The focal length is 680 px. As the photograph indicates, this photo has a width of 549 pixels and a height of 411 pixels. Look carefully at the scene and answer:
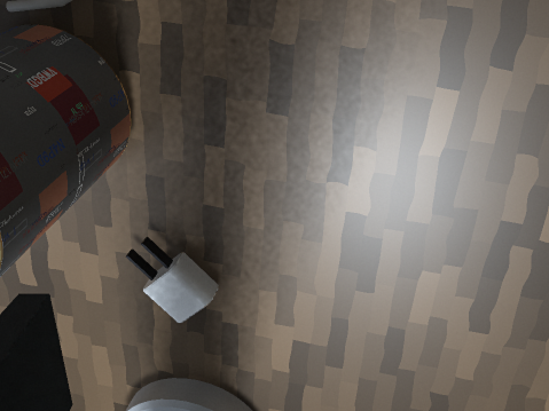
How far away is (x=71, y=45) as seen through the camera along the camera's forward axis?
11.68 inches

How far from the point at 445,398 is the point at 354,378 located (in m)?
0.050

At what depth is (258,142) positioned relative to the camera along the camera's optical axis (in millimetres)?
312

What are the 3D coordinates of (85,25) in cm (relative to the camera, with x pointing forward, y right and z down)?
(30.5, -8.1, -7.8)

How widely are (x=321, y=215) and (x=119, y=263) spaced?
117 millimetres

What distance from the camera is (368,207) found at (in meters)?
0.314

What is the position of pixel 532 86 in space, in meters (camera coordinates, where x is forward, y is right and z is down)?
(0.267, 0.103, -0.048)

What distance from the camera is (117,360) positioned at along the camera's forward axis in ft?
1.341

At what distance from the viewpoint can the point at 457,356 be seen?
34.5 cm

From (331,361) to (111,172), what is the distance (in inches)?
5.97

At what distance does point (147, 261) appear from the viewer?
364mm

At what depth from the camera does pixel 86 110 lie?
11.13 inches

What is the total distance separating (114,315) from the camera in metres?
0.390

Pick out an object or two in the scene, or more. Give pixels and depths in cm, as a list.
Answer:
- plug (174, 282): 34.3 cm
